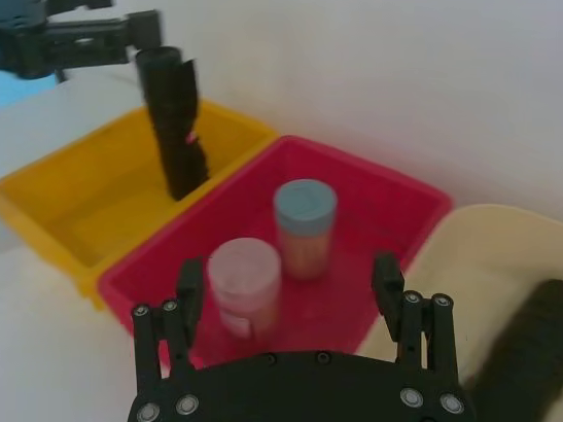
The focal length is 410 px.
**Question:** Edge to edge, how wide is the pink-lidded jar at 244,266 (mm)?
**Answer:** I'd estimate 48 millimetres.

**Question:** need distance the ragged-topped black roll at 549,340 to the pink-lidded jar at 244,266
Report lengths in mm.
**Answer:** About 228 millimetres, straight-line.

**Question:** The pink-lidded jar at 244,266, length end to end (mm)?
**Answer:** 77 millimetres.

